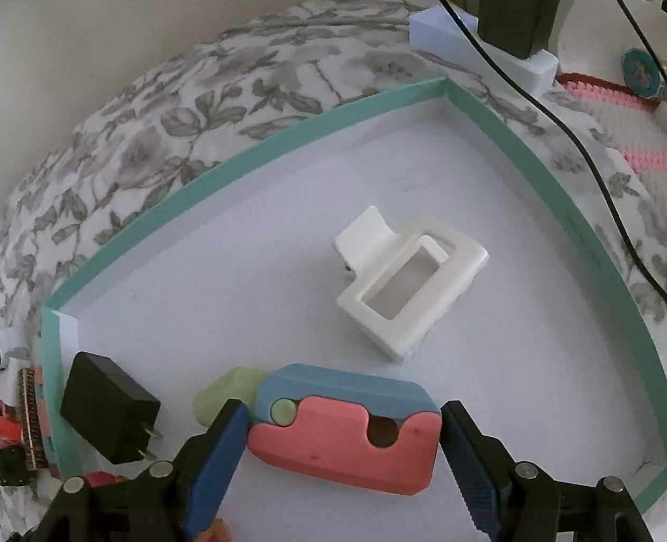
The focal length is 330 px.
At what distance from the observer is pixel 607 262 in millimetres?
100

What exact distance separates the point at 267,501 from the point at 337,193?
0.151 meters

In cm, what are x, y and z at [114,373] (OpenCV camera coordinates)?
(-11.4, 4.8, 13.6)

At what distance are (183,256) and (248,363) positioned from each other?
0.075 m

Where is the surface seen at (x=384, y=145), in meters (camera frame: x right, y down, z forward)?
(0.028, -0.070, 0.172)

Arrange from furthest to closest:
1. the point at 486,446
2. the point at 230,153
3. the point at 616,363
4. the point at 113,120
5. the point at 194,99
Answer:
1. the point at 113,120
2. the point at 194,99
3. the point at 230,153
4. the point at 616,363
5. the point at 486,446

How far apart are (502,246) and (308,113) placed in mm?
147

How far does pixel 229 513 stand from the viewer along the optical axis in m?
0.113

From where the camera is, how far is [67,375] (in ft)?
0.492

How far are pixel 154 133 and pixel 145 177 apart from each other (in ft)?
0.165

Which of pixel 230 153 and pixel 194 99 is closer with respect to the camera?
pixel 230 153

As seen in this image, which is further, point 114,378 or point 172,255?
point 172,255

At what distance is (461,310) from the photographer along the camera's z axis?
0.427 feet

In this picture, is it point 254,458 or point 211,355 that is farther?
point 211,355

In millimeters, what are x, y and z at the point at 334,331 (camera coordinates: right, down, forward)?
(1, 26, 137)

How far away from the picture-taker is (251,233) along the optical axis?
0.545ft

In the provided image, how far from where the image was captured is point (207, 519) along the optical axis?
0.062 metres

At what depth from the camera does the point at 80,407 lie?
11.8 cm

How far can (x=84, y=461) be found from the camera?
0.126 metres

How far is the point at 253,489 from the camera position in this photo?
0.116 meters

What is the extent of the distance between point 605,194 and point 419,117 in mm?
113

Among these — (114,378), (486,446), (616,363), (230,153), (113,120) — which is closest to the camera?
(486,446)

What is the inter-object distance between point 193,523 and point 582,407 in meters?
0.149
